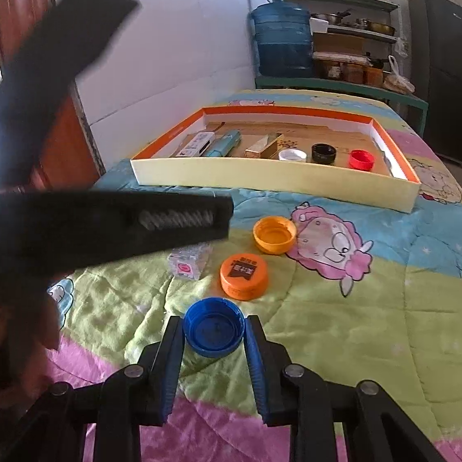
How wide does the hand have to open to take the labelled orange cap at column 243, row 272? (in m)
0.029 m
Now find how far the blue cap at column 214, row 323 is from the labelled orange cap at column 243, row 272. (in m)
0.042 m
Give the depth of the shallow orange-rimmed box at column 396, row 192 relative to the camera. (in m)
0.179 m
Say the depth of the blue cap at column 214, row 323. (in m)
0.124 m
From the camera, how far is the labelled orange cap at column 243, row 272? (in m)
0.153 m
